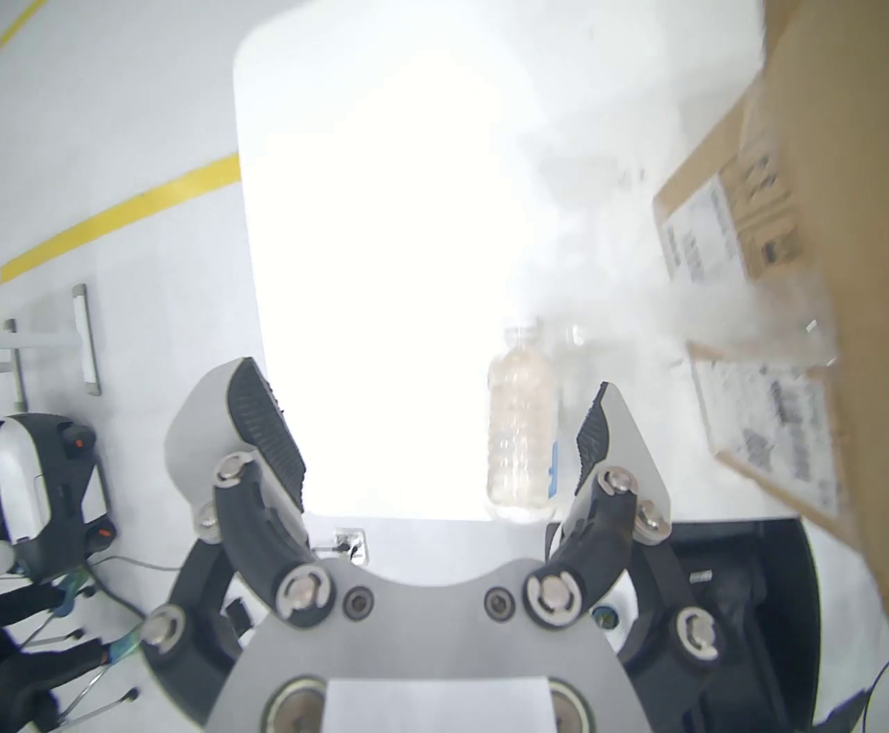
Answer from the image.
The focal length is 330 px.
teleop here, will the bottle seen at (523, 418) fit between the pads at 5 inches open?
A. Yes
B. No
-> A
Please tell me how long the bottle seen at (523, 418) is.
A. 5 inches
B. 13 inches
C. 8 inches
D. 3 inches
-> C
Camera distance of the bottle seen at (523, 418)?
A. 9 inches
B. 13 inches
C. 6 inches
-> B
